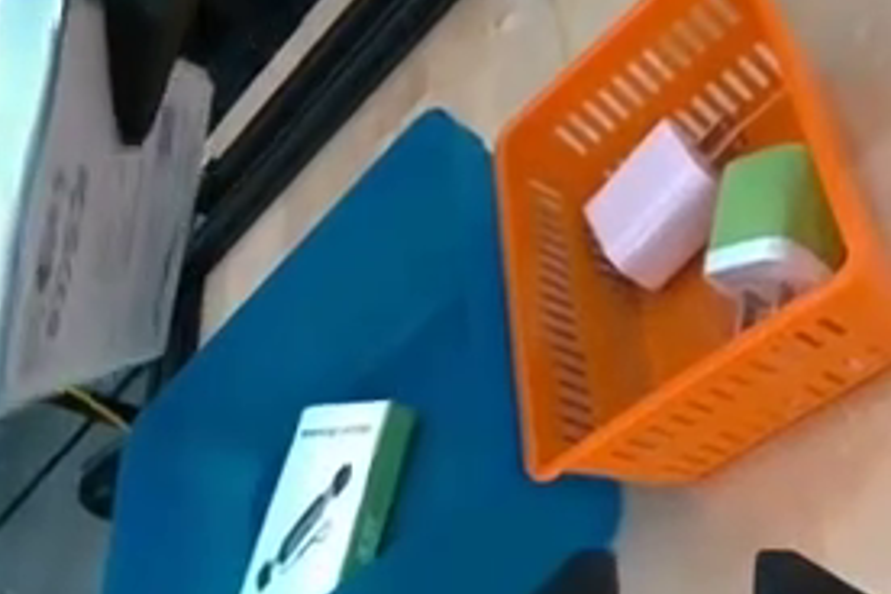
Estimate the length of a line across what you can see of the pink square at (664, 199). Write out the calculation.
Actual size ≈ 4.7 cm
Opposite edges: (605, 259), (705, 159)
Apparent size = sqrt((705 - 605)^2 + (259 - 159)^2) = 141 px
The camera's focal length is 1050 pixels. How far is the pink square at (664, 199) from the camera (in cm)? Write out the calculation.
Depth = focal length * actual size / apparent size = 1050 * 4.7 / 141 = 35.0 cm
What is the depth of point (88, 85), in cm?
21.9
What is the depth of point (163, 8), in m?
0.222
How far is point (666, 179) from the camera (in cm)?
34.6
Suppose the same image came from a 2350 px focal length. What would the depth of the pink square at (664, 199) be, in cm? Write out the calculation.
Depth = focal length * actual size / apparent size = 2350 * 4.7 / 141 = 78.3 cm
